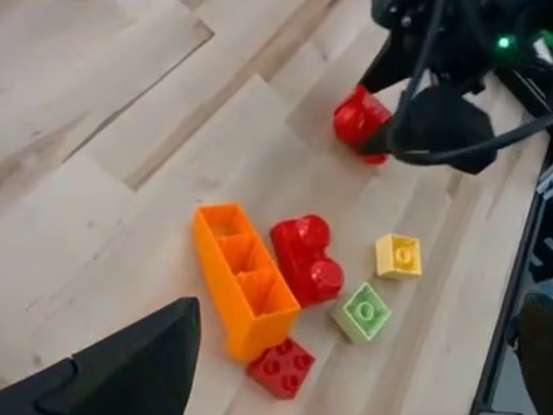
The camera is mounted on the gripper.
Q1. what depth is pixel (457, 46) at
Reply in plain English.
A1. Pixel (457, 46) sits about 321 mm away.

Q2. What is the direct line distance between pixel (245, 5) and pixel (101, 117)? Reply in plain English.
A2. Straight line: 177 mm.

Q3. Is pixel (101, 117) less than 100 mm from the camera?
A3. nope

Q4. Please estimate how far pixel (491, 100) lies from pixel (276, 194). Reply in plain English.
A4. It's about 344 mm.

